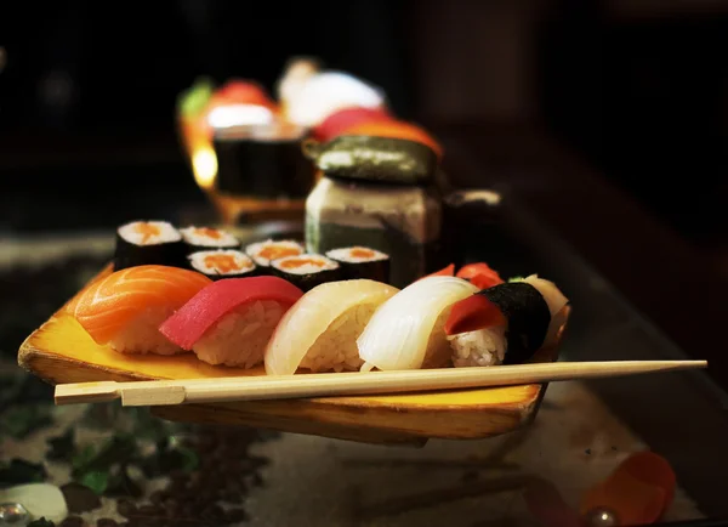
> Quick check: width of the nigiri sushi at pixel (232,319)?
3.1 cm
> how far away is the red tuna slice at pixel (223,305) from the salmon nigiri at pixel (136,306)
3.1 cm
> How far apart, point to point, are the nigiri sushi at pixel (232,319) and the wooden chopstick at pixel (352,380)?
4.9 cm
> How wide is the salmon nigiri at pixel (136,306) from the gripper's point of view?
3.0 cm
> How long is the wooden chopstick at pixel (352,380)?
20.6 cm
